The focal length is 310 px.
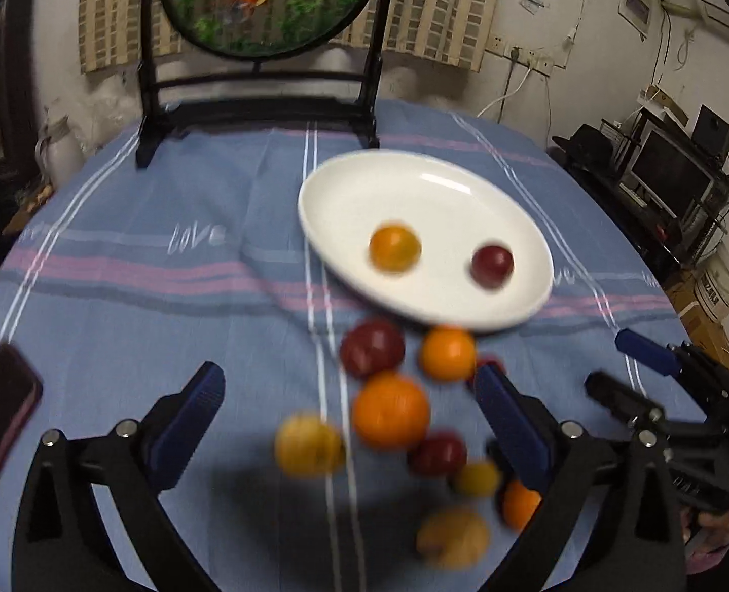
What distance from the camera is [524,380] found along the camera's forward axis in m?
0.217

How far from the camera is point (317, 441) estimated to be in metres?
0.143

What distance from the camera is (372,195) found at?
1.076 feet

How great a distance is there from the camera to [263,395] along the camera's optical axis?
181mm

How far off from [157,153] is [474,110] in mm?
1126

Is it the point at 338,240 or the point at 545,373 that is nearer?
the point at 545,373

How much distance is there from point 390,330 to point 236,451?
11.8cm

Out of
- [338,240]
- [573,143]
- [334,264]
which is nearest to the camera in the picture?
[334,264]

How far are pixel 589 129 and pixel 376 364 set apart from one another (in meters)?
1.350

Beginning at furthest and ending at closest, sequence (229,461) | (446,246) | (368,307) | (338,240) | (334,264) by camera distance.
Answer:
(446,246) > (338,240) > (368,307) > (334,264) > (229,461)

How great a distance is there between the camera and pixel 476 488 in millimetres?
148

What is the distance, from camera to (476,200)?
35.2 centimetres

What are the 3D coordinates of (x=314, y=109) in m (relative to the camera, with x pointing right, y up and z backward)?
(-0.073, 0.279, -0.404)

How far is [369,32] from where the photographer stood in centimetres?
70.5

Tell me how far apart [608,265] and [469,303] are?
0.265m

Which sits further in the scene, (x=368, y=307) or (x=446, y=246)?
(x=446, y=246)

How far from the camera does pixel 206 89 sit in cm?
82.0

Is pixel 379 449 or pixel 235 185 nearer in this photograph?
pixel 379 449

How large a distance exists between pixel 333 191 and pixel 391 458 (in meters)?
0.250

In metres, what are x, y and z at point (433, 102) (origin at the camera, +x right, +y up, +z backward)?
(0.272, 0.722, -0.992)

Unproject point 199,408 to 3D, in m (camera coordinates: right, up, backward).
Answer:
(-0.053, -0.038, -0.087)

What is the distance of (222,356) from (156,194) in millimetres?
233

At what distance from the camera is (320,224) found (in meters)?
0.265
